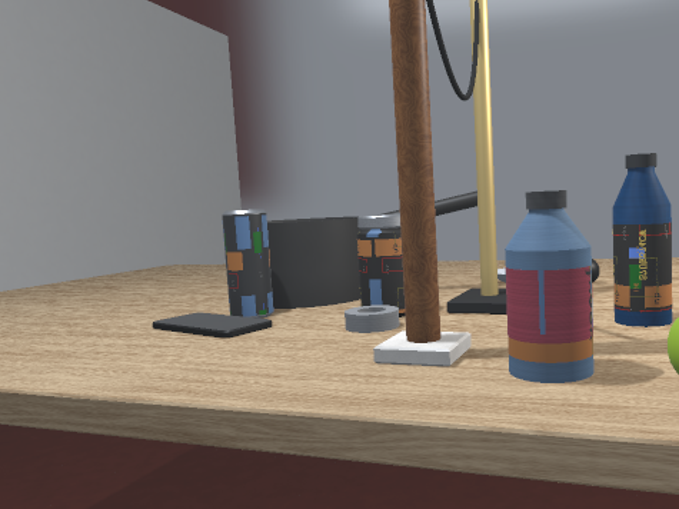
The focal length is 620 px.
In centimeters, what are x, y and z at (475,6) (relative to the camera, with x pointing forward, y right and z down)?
(71.2, 15.8, -28.9)

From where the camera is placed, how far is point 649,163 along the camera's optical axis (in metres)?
0.57

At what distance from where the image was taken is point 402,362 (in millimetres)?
508

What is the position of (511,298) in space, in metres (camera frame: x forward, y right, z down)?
(0.445, 0.126, 0.032)

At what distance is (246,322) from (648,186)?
451 millimetres

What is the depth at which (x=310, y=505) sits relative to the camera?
80.62 inches

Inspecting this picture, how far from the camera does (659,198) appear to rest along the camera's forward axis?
56.7cm

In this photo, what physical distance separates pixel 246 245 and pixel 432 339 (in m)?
0.32

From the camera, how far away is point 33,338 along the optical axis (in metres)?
0.76

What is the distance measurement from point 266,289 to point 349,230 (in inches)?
5.82

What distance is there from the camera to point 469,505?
1.93 m

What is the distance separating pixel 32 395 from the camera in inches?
20.53

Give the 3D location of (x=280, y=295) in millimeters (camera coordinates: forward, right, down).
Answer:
(841, -77, 55)

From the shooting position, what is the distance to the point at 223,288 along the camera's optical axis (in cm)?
111.7

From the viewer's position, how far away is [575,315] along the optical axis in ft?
1.38
